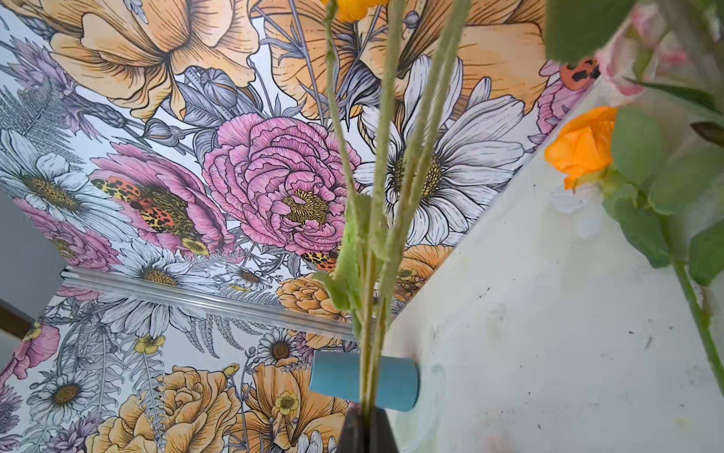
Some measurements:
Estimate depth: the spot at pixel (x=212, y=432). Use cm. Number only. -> 73.0
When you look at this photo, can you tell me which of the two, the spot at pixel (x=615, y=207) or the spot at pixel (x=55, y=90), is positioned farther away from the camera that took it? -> spot at pixel (x=55, y=90)
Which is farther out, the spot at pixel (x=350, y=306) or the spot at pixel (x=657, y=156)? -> spot at pixel (x=657, y=156)
